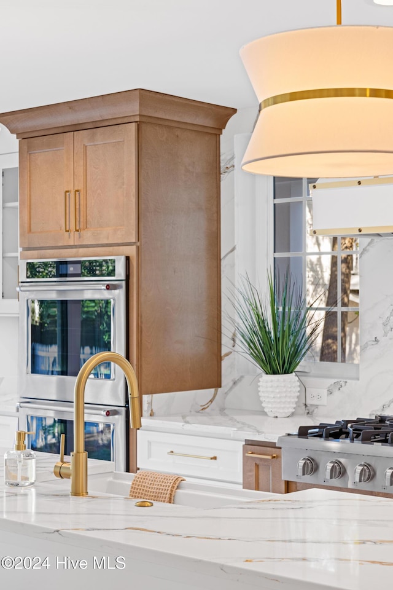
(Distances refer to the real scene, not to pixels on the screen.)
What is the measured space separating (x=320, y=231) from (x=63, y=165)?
1.54 m

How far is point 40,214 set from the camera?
14.3 feet

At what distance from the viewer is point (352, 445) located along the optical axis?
120 inches

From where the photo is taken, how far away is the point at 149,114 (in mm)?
3943

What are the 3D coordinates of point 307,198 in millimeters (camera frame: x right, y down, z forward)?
(576, -500, 4246)

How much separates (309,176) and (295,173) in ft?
0.14

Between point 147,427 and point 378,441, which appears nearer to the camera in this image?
point 378,441

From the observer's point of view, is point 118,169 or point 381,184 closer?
point 381,184

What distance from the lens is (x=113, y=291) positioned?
399cm

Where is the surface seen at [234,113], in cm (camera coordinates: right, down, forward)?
(20, -94, 427)

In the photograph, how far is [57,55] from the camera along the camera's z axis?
337cm

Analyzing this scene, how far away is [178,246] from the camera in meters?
4.14

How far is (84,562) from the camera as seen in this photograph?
5.00ft

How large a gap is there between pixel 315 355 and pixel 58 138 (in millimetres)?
1739

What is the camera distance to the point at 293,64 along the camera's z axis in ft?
4.44

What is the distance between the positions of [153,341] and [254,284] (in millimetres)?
664

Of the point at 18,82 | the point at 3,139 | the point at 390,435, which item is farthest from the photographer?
the point at 3,139

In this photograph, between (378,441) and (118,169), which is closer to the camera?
(378,441)

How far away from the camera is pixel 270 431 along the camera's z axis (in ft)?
11.3

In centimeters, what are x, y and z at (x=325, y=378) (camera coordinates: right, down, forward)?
(63, 41, 403)

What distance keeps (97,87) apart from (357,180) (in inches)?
53.9

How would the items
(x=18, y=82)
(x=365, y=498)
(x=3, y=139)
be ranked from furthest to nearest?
1. (x=3, y=139)
2. (x=18, y=82)
3. (x=365, y=498)

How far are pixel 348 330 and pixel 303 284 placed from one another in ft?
1.14
